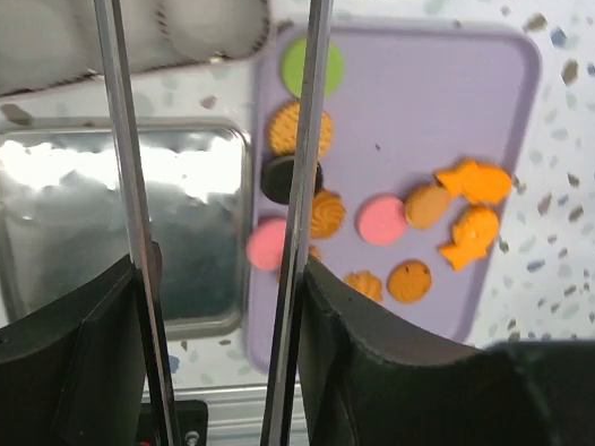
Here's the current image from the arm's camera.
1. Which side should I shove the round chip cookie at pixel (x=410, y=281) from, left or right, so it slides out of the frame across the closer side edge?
Left.
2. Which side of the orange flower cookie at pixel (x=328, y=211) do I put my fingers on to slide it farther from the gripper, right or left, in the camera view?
Left.
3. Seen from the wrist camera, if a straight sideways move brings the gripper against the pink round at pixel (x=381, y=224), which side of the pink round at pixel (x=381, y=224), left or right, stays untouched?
Right.
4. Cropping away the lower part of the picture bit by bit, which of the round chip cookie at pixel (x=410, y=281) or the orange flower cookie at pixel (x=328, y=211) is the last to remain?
The orange flower cookie.
